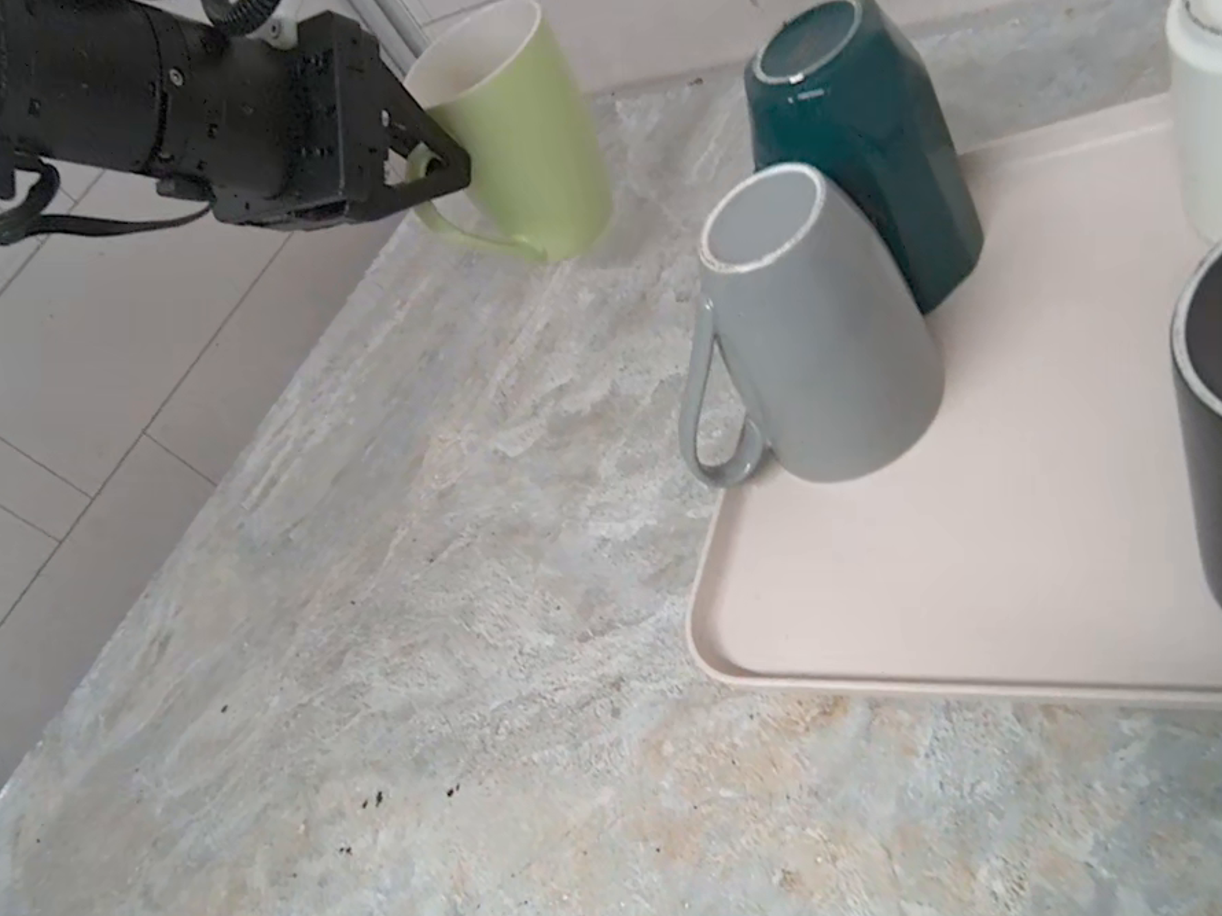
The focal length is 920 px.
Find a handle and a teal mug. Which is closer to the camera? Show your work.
Handle: pixel (739, 464), depth ≈ 42.7 cm
Teal mug: pixel (840, 99), depth ≈ 36.5 cm
Compare the depths: 36.5 < 42.7
Closer: teal mug
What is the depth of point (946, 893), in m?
0.301
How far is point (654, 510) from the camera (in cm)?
46.8
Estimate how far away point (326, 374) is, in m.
0.742
